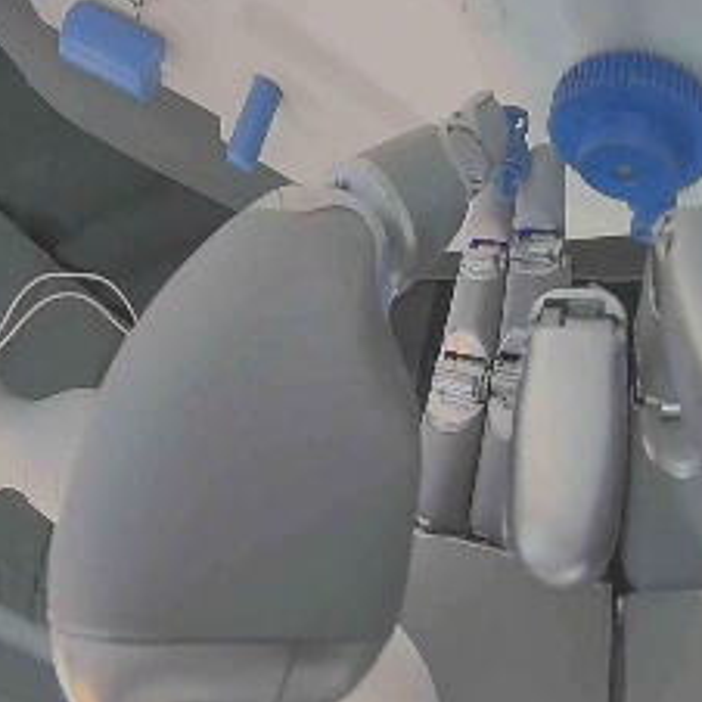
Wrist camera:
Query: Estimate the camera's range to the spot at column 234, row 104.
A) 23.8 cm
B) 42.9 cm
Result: A
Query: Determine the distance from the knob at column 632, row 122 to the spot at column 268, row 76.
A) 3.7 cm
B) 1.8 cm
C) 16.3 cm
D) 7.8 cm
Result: C
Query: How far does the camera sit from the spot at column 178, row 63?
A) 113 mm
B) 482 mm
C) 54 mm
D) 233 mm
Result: D
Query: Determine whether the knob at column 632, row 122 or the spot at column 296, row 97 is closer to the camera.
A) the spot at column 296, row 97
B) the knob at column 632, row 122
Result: B
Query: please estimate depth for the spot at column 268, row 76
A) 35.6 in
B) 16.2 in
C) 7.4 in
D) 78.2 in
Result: C
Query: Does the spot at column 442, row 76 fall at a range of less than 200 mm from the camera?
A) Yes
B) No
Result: A
